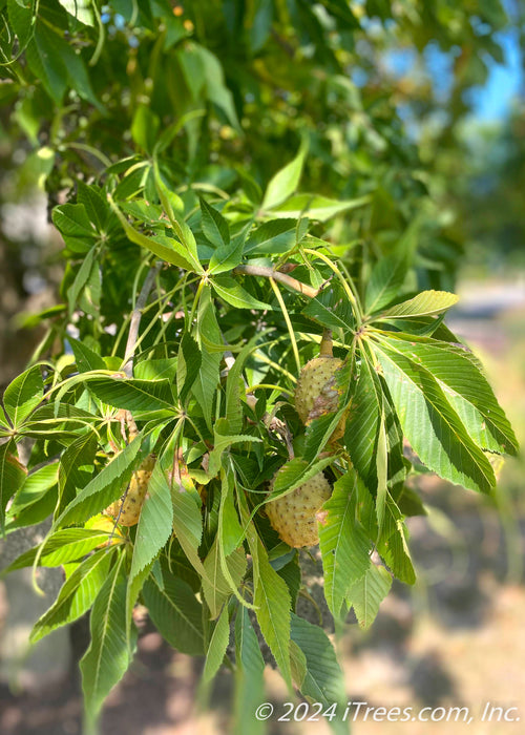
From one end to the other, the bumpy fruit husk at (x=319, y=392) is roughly 45 millimetres.
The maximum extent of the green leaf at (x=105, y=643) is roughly 97 millimetres.
